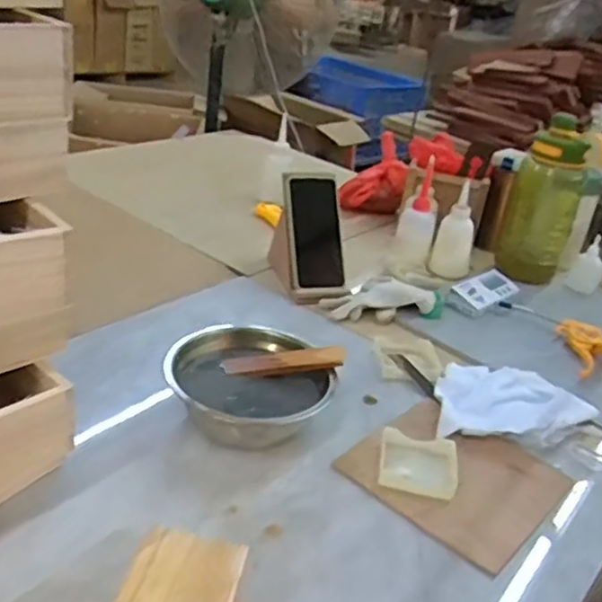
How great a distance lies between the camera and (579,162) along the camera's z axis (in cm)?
113.4

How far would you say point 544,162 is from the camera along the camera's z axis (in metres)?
1.10

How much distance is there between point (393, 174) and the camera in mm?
1368

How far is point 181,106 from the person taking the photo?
2.77 metres

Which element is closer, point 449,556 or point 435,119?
point 449,556

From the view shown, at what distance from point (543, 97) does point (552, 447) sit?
174.7 cm

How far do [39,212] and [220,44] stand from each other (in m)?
1.57

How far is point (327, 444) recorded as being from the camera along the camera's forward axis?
731 mm

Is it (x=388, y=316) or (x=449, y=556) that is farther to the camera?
(x=388, y=316)

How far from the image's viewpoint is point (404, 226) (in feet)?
3.81

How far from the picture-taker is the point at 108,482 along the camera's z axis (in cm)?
62.9

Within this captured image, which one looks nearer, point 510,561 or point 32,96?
point 32,96

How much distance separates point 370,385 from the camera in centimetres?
82.5

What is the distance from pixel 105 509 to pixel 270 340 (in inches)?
10.31

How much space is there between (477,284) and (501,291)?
0.04 meters

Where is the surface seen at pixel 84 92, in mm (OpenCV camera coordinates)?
(-833, -799, 2637)

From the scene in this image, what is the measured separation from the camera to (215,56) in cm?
200.2

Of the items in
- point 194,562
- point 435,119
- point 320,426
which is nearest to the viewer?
point 194,562

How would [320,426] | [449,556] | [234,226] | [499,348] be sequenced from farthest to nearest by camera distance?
[234,226]
[499,348]
[320,426]
[449,556]

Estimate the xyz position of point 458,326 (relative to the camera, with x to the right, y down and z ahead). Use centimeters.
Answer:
(22.9, 3.7, 100.3)

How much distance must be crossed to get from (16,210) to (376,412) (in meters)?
0.45

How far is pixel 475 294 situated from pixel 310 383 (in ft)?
1.30

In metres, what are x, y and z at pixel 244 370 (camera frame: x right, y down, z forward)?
(-0.062, 0.076, 0.758)
